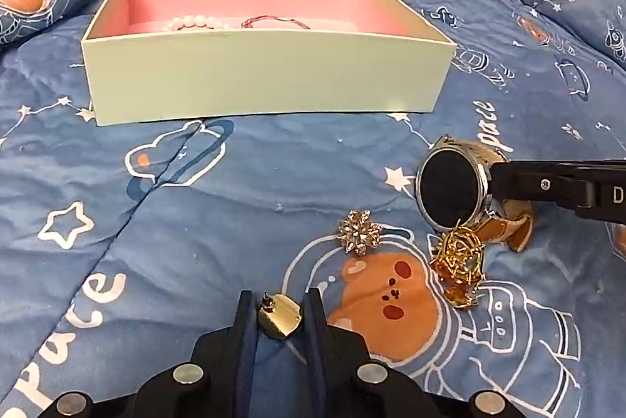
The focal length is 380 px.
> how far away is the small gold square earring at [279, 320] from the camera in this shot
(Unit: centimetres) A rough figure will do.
11
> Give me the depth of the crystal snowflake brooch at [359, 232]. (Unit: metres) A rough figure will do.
0.14
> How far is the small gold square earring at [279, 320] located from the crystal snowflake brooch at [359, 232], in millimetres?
49
